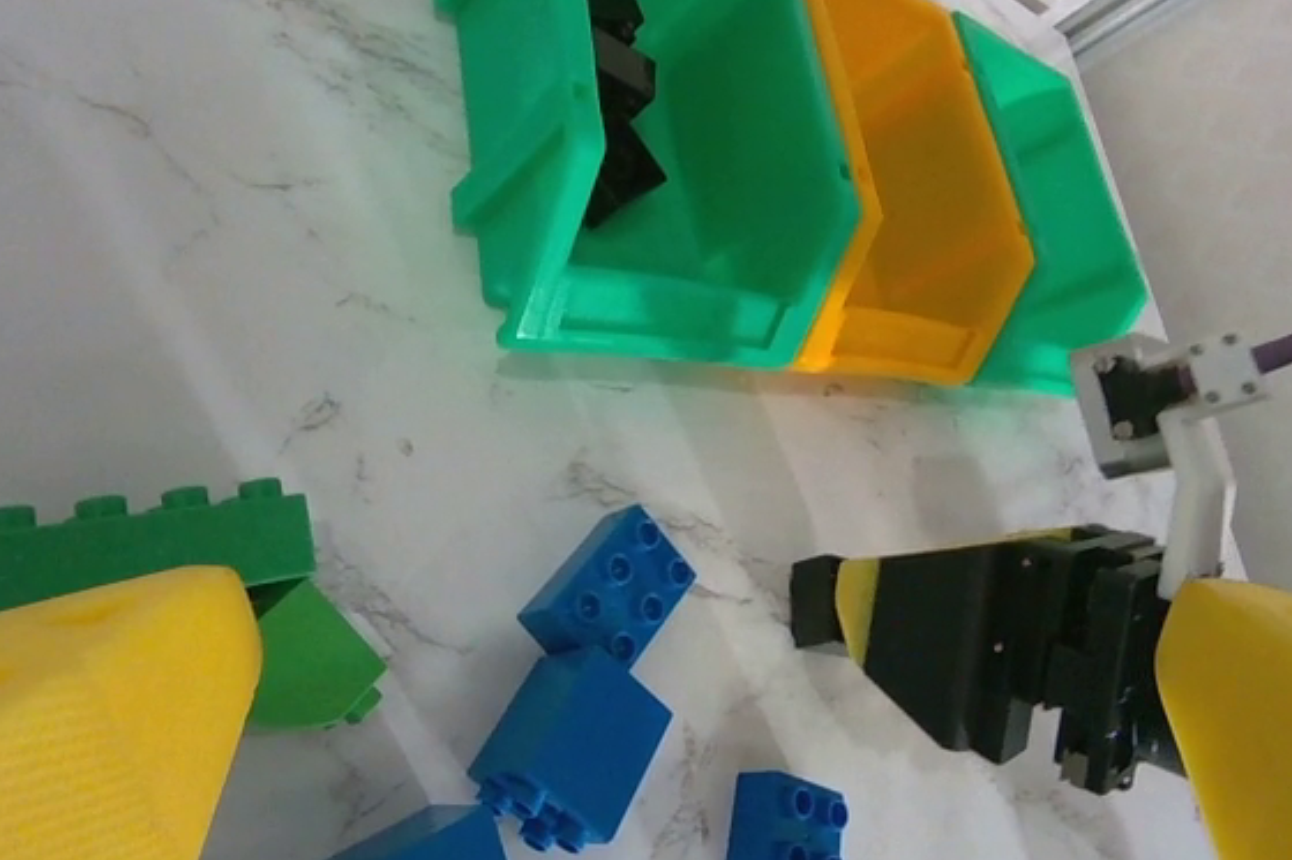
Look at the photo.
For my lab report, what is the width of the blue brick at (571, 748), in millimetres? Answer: ~42 millimetres
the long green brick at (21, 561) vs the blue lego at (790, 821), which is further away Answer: The blue lego
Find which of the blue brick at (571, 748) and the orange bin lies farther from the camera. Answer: The orange bin
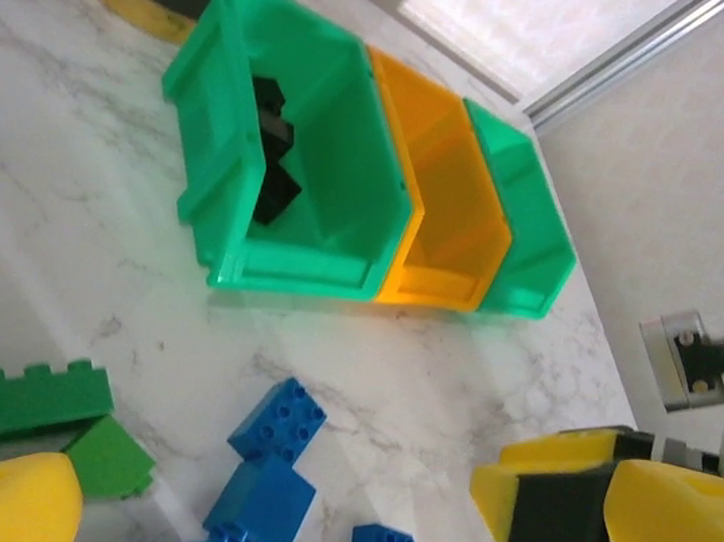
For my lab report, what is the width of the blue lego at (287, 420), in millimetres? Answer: ~46 millimetres
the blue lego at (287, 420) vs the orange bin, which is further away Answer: The orange bin
